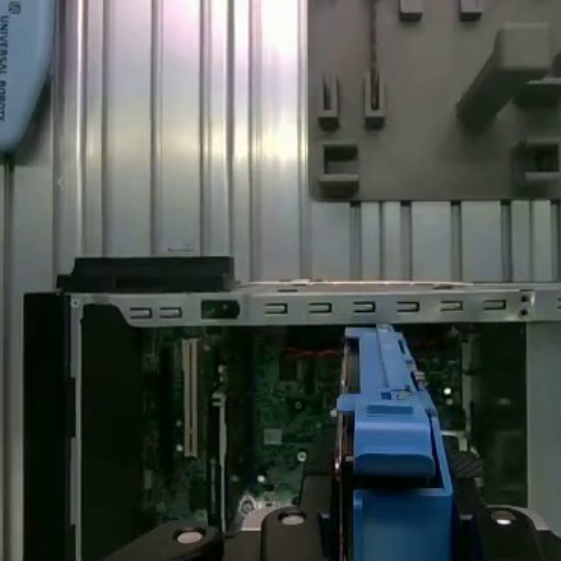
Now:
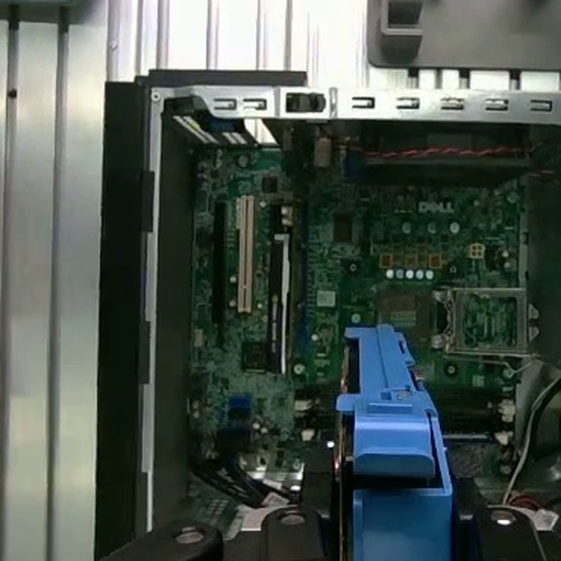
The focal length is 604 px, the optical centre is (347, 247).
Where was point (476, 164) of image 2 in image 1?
hidden
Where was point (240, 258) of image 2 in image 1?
[185, 403]
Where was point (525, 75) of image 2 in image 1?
[466, 204]
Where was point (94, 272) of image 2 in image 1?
hidden
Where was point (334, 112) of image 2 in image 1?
[246, 319]
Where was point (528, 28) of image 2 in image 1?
[467, 157]
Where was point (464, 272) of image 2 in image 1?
hidden
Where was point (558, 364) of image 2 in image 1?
hidden
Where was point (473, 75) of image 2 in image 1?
[415, 206]
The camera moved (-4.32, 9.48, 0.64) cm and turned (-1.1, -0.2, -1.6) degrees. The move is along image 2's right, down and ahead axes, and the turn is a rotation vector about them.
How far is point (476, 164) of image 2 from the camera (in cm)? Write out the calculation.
In image 1: hidden, so can't triangulate
Depth by eye ~ 31.1 cm
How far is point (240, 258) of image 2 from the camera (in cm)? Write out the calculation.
In image 1: (185, 403)
Lens distortion: small
With the camera's turn undone = (185, 403) rotated by (1.1, 0.2, 1.6) degrees = (184, 386)
Disparity in y = 386 - 258 = 128 px
Pixels from centre = 386 - 247 = 139 px
Depth = (focal length * move down - pixels from centre * move ahead) / disparity = (604 * 9.48 - 139 * 0.64) / 128 = (5725.92 - 88.96) / 128 = 5636.96 / 128 = 44.0 cm
